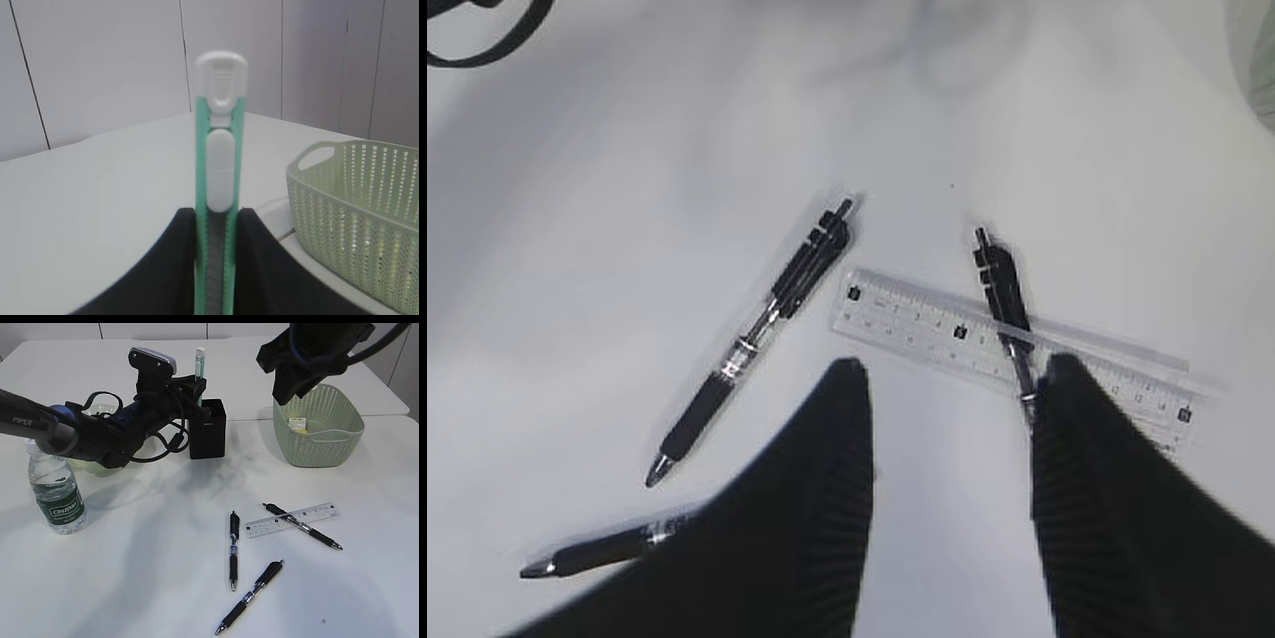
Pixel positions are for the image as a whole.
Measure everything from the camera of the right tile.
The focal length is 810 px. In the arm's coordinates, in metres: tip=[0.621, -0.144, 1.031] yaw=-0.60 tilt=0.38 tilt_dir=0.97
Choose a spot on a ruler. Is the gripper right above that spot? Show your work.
Ruler: pixel (1004, 349)
Where the gripper would land: (937, 241)
Error right in the image ~ 0.029 m
Error up in the image ~ -0.048 m
Image right, in the arm's axes = (cos(yaw), sin(yaw)) = (cos(-0.60), sin(-0.60)) = (0.825, -0.565)
Image up, in the arm's axes = (-sin(yaw), cos(yaw)) = (0.565, 0.825)
Move = error right * image right + error up * image up = 0.029 * (0.825, -0.565) + (-0.048) * (0.565, 0.825) = (-0.003, -0.056) m
Target = tip + move = (0.621, -0.144) + (-0.003, -0.056) = (0.618, -0.200) m
Length of the move = sqrt((-0.003)**2 + (-0.056)**2) = 0.056 m
Lined up (within 0.02 m)? 0.056 >= 0.02, so no
